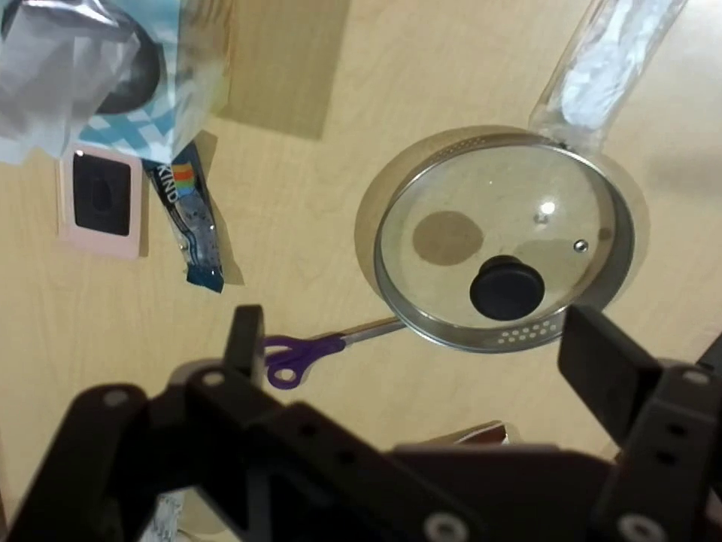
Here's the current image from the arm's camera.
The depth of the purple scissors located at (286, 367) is 0.59 meters.
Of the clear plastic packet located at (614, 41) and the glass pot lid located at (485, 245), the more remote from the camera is the glass pot lid.
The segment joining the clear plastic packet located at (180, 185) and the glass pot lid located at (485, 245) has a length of 0.27 meters.
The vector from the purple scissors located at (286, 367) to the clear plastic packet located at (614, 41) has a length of 0.41 meters.
